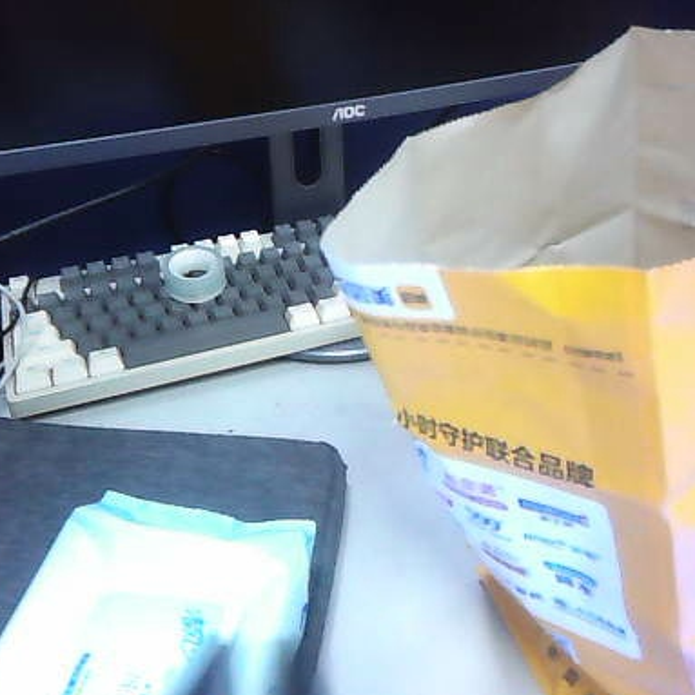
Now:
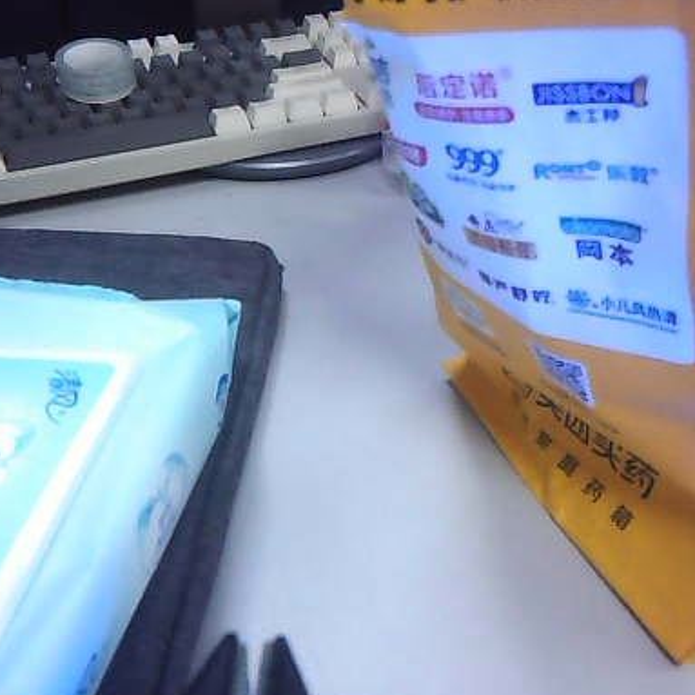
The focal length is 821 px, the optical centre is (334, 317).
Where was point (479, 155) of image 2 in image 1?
[487, 519]
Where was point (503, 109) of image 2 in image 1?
[500, 504]
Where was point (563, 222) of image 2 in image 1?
[545, 563]
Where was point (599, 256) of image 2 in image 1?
[571, 586]
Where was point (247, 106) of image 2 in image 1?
[316, 303]
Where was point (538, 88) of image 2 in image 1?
[521, 500]
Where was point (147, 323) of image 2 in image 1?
[249, 560]
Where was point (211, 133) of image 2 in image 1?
[287, 329]
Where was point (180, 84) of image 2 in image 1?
[261, 281]
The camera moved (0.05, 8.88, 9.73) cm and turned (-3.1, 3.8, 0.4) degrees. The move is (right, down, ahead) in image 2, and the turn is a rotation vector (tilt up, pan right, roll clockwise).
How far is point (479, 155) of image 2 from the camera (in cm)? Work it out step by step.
Match in image 1: (487, 519)
Lens distortion: small
Without the rotation = (487, 519) rotated by (3.1, -3.8, -0.4) degrees = (431, 470)
Parallax in y = 470 - 155 = 315 px
Pixels from centre = 470 - 317 = 153 px
Depth = (focal length * move down - pixels from centre * move ahead) / parallax = (821 * 8.88 - 153 * 9.73) / 315 = (7290.48 - 1488.69) / 315 = 5801.79 / 315 = 18.4 cm
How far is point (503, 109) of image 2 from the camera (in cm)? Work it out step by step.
Match in image 1: (500, 504)
Lens distortion: small
Without the rotation = (500, 504) rotated by (3.1, -3.8, -0.4) degrees = (444, 455)
Parallax in y = 455 - 109 = 346 px
Pixels from centre = 455 - 317 = 138 px
Depth = (focal length * move down - pixels from centre * move ahead) / parallax = (821 * 8.88 - 138 * 9.73) / 346 = (7290.48 - 1342.74) / 346 = 5947.74 / 346 = 17.2 cm
